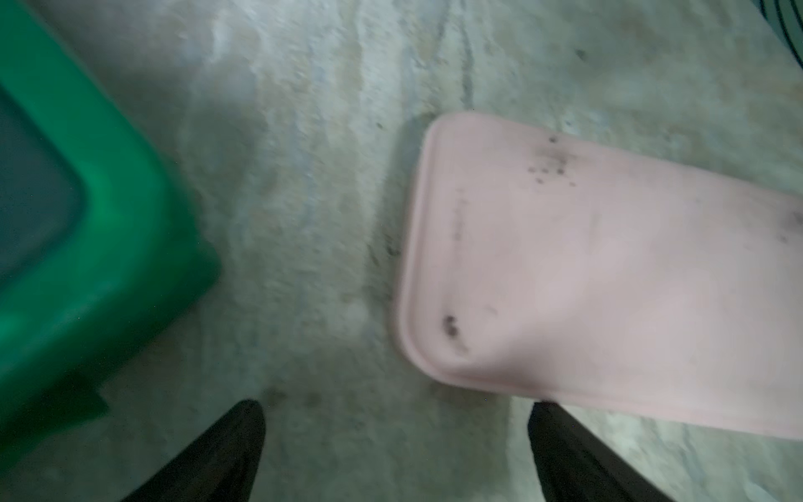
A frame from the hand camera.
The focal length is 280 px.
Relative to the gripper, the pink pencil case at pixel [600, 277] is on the right.
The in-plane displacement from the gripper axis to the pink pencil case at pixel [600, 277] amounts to 7.4 centimetres to the right and 3.4 centimetres up.
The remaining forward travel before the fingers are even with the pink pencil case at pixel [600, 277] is 2.5 centimetres.
